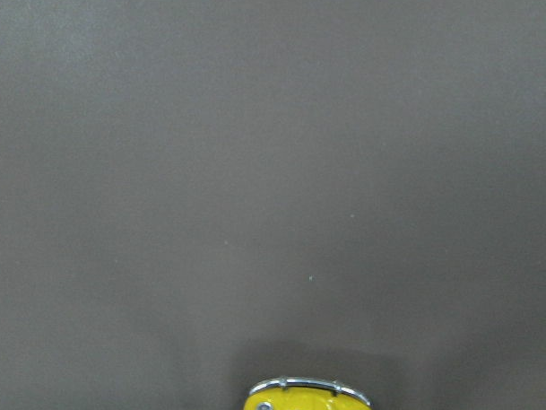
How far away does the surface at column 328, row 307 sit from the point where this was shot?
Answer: It's about 16.2 centimetres away.
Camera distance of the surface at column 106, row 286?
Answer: Maybe 16.4 centimetres.
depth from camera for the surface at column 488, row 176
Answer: Looks like 16.3 centimetres.
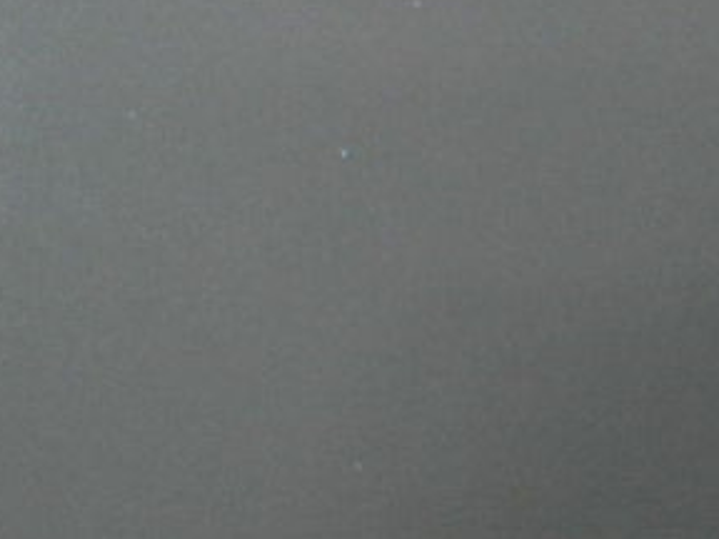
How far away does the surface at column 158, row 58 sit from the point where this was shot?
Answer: It's about 19.4 centimetres away.
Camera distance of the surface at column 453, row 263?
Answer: Maybe 18.2 centimetres.
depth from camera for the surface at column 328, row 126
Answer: Looks like 18.9 centimetres.
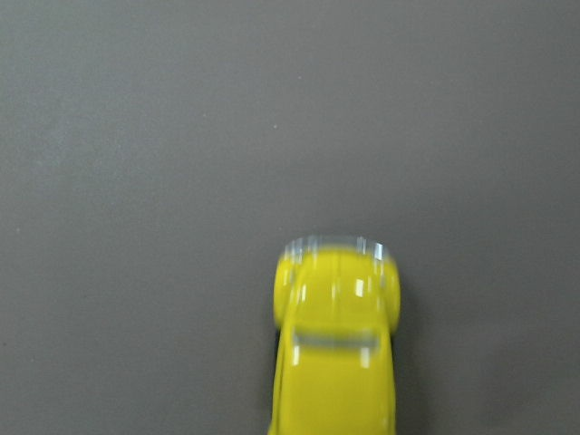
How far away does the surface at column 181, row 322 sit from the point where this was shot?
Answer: It's about 18.3 centimetres away.
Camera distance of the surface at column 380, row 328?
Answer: Maybe 14.1 centimetres.
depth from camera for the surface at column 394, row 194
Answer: Looks like 19.3 centimetres.
